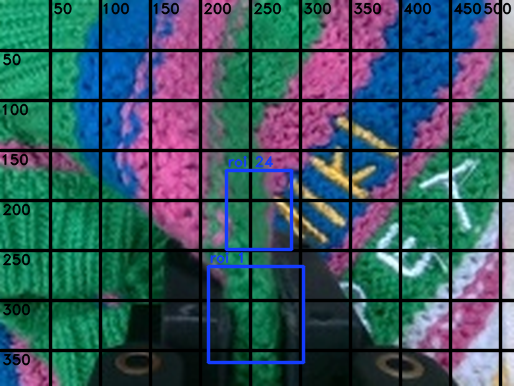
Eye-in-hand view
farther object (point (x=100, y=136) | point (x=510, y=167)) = point (x=510, y=167)
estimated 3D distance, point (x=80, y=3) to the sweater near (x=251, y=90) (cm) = 3.4
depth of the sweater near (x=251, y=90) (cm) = 10.2
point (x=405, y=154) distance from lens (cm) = 10.1
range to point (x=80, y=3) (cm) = 9.7
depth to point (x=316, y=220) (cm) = 9.9
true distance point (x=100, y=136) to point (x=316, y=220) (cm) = 4.0
